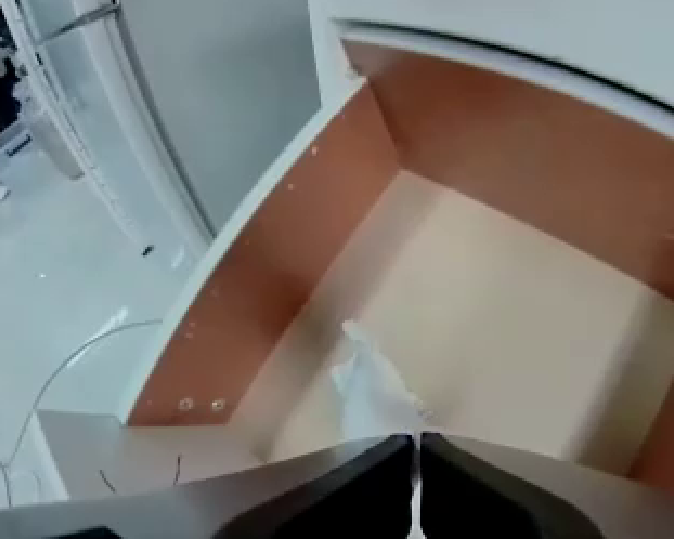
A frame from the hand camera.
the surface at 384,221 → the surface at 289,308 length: 10.0 centimeters.
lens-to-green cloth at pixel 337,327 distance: Green cloth not found.
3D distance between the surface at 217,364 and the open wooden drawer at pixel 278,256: 8.6 centimeters.
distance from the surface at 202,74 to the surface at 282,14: 18.1 centimeters.
